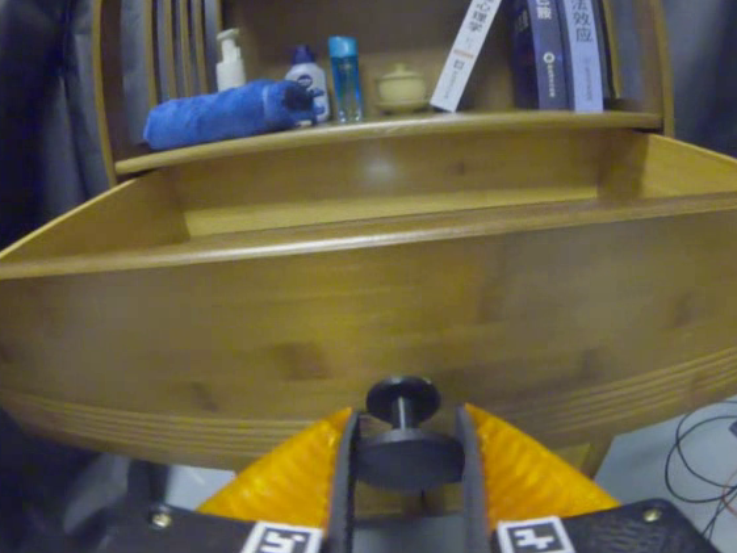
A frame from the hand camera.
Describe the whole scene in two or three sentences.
A gripper with orange fingers is at the dark round knob of an open drawer. Above the drawer, a shelf holds a rolled blue cloth, several bottles, a small lidded pot and some books. Dark fabric hangs at the sides, and cables lie on the floor at the lower right.

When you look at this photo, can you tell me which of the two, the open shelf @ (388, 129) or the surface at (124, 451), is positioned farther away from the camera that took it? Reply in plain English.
The open shelf @ (388, 129) lies farther out.

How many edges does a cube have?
A cube has 12 edges.

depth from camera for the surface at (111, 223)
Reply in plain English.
The camera is 31.8 centimetres from the surface at (111, 223).

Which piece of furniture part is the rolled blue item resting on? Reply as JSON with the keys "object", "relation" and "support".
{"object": "rolled blue item", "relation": "on", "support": "shelf"}

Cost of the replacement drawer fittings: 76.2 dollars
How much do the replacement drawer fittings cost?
76.2 dollars

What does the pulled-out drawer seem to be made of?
The drawer seems to be made of wood.

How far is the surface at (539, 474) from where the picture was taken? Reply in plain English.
Approximately 9.4 centimetres.

